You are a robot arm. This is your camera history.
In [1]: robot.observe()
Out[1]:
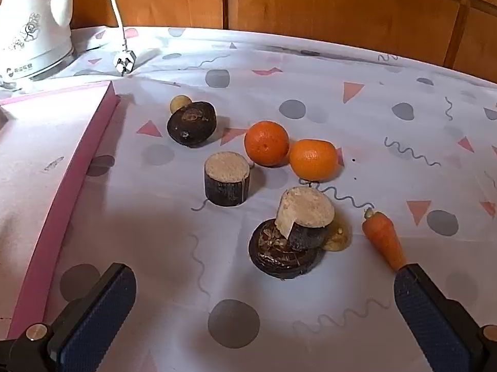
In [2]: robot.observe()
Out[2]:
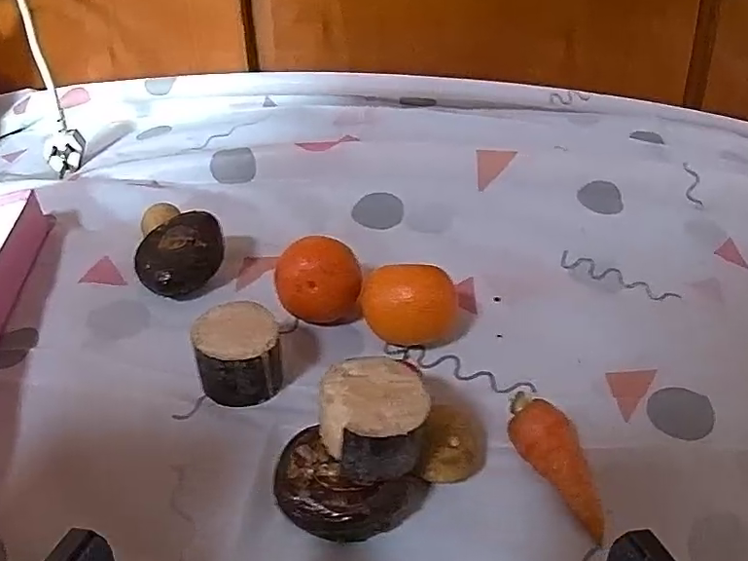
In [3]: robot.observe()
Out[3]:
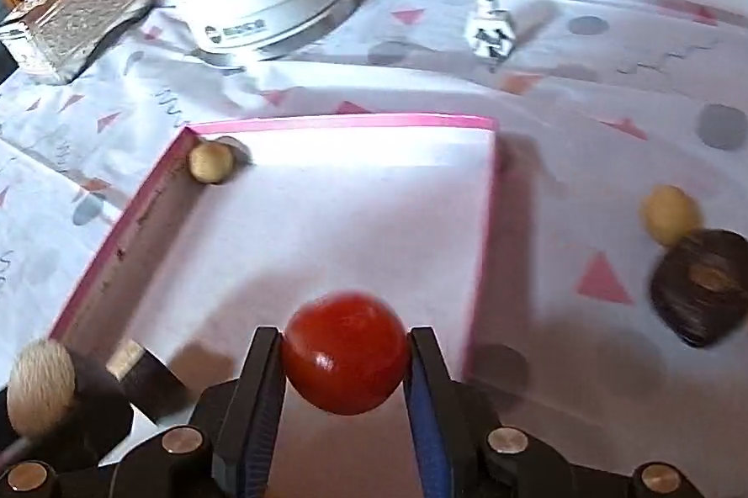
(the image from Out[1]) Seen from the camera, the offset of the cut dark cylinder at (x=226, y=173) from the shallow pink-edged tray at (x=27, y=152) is 22.1 cm to the right, 2.1 cm down and 3.0 cm back.
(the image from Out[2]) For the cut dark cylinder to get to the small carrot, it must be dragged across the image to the right.
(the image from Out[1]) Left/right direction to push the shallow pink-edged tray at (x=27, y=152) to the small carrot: right.
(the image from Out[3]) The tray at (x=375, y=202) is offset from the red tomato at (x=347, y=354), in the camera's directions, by 1.6 cm to the right, 3.1 cm up and 15.6 cm forward.
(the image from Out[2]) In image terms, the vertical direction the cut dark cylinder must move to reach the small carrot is down.
